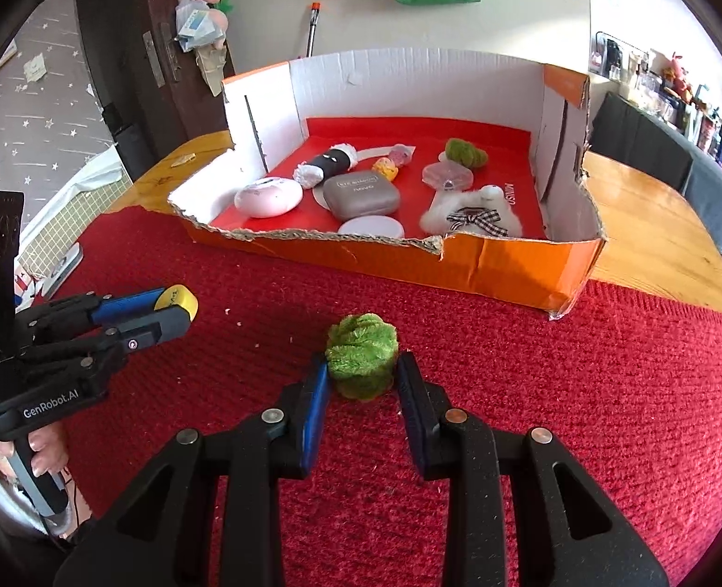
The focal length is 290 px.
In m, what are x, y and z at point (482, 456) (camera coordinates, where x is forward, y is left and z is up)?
(0.054, -0.028, -0.038)

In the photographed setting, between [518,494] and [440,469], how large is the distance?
0.022m

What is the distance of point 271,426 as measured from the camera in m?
0.066

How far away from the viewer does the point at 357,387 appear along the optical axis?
99mm

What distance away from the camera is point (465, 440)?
0.196 ft

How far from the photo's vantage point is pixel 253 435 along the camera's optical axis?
0.063 meters

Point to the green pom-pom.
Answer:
[362, 355]

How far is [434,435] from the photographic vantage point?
0.066 meters

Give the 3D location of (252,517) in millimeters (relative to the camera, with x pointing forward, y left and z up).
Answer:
(41, 22, -44)

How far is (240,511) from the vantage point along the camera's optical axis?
1.63 inches

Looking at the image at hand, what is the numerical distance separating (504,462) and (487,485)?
0.015 meters

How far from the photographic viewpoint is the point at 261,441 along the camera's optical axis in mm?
61

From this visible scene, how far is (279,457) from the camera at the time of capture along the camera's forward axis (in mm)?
59
